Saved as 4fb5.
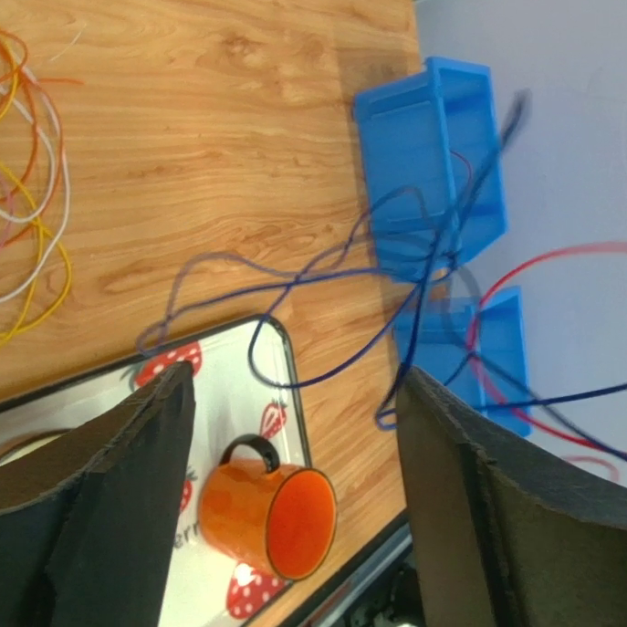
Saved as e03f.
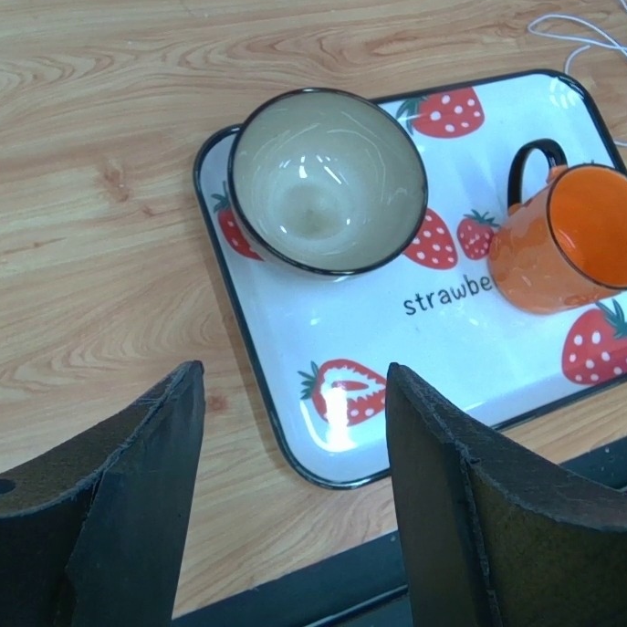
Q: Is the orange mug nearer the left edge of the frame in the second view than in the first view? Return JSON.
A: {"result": "no"}
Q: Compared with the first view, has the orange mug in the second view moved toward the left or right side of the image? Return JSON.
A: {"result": "right"}
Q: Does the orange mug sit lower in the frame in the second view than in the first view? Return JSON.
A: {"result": "no"}
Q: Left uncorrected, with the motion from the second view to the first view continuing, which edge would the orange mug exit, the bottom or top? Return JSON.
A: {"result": "bottom"}
